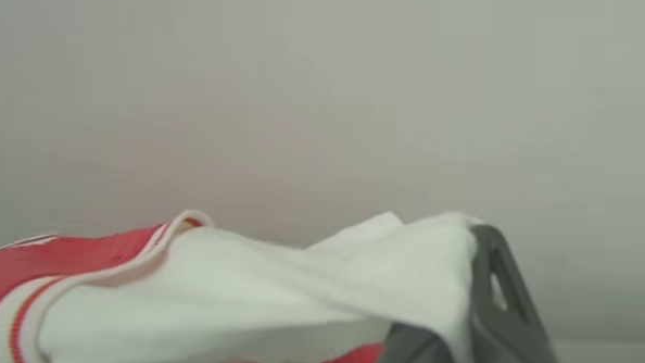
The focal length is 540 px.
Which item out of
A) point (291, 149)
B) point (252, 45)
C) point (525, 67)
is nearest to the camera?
point (525, 67)

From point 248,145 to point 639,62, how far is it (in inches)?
9.81

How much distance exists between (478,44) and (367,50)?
0.210ft

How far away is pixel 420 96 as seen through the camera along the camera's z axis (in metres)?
0.32

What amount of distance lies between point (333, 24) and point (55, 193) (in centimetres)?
24.9

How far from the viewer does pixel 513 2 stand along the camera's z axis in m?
0.28

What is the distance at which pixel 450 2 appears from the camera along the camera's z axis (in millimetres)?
288

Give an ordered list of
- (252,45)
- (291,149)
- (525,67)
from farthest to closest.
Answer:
(291,149)
(252,45)
(525,67)

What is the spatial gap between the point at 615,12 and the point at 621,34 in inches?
0.52

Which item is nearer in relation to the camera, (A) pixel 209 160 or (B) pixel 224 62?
(B) pixel 224 62

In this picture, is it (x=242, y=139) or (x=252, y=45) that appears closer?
(x=252, y=45)

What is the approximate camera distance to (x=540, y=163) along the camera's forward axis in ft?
1.07

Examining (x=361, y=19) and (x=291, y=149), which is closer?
(x=361, y=19)

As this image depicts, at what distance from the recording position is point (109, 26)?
34.8 cm

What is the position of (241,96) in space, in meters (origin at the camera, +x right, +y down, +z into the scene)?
(-0.047, -0.052, 0.352)

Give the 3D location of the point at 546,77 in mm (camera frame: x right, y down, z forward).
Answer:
(129, -62, 294)

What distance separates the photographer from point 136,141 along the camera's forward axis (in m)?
0.39

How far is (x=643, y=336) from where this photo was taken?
0.39m

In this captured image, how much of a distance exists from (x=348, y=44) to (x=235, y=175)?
127 mm

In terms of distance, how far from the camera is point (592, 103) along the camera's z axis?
0.29 metres

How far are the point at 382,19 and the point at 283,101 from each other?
0.272 ft

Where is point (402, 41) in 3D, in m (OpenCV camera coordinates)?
(0.045, -0.080, 0.307)

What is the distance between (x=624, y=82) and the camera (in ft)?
0.93
